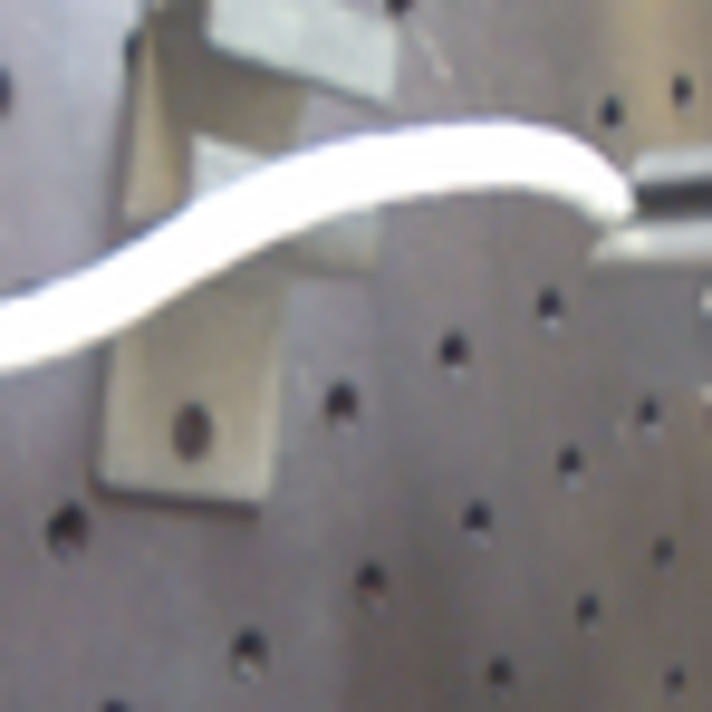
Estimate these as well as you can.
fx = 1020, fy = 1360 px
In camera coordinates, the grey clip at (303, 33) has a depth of 5.3 in.
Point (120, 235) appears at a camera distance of 5.9 in.
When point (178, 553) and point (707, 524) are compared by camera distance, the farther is point (707, 524).
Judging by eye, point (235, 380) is 6.2 in from the camera.
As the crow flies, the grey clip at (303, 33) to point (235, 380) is 1.7 in.
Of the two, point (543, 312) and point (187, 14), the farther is point (543, 312).
